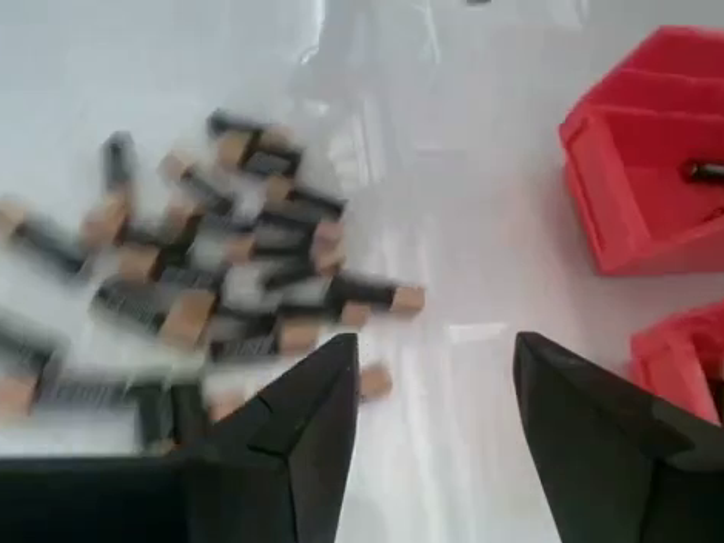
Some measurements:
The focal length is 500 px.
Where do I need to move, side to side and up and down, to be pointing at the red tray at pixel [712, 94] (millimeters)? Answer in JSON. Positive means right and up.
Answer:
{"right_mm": 176, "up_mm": 52}
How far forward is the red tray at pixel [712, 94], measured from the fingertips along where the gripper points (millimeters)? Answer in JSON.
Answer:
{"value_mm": 210}
